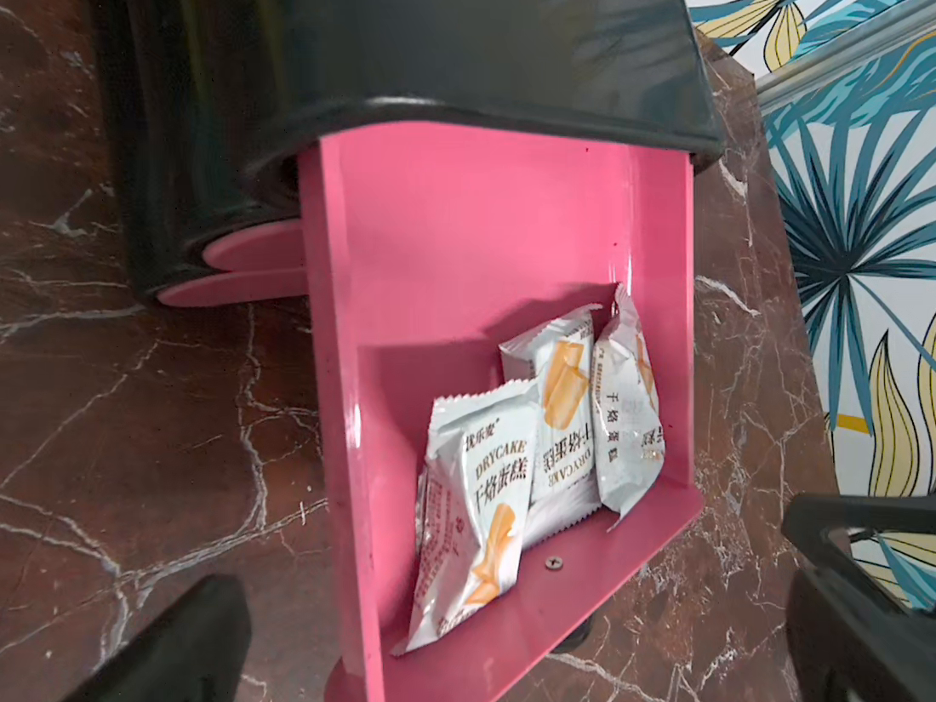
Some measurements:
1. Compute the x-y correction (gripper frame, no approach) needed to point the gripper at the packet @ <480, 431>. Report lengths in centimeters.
Move 1.0 cm to the left and 3.0 cm down.
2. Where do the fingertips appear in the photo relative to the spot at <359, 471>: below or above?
In the photo, the fingertips are below the spot at <359, 471>.
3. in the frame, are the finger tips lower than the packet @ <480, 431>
Yes.
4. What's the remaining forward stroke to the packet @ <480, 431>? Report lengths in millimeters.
Something like 71 mm.
